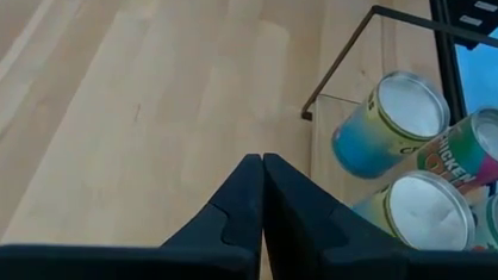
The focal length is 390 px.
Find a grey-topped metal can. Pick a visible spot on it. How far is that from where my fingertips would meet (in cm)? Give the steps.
Where the fingertips would meet: pixel (258, 170), depth: about 11.0 cm
Grey-topped metal can: pixel (398, 120), depth: about 32.6 cm
Ahead = object depth - fingertip depth = 32.6 - 11.0 = 21.6 cm
Right of the fingertips: about 13.9 cm
Down from the fingertips: about -0.4 cm
Distance = sqrt(ahead^2 + right^2 + down^2) = sqrt(21.6^2 + 13.9^2 + (-0.4)^2) = 25.7 cm
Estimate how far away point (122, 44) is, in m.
0.490
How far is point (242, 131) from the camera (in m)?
0.457
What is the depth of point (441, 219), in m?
0.287
